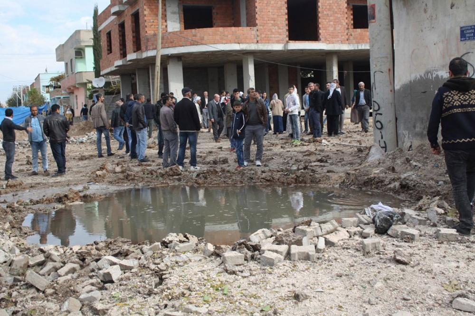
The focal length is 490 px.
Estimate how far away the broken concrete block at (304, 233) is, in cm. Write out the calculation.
Edges: (294, 229), (315, 235)
Physical span: about 22.3 cm
Span in pixels = sqrt((315 - 294)^2 + (235 - 229)^2) = 22 px
Distance = focal length * physical span / span in pixels = 490 * 22.3 / 22 = 496.7 cm
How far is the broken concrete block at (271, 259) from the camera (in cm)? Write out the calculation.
Edges: (259, 256), (283, 261)
Physical span: about 22.3 cm
Span in pixels = sqrt((283 - 259)^2 + (261 - 256)^2) = 25 px
Distance = focal length * physical span / span in pixels = 490 * 22.3 / 25 = 437.1 cm
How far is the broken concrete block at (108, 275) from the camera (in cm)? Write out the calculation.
Edges: (99, 279), (121, 270)
Physical span: about 21.2 cm
Span in pixels = sqrt((121 - 99)^2 + (279 - 270)^2) = 24 px
Distance = focal length * physical span / span in pixels = 490 * 21.2 / 24 = 432.8 cm
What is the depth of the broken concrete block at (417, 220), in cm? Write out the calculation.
Edges: (408, 218), (426, 223)
Physical span: about 20.9 cm
Span in pixels = sqrt((426 - 408)^2 + (223 - 218)^2) = 19 px
Distance = focal length * physical span / span in pixels = 490 * 20.9 / 19 = 539.0 cm
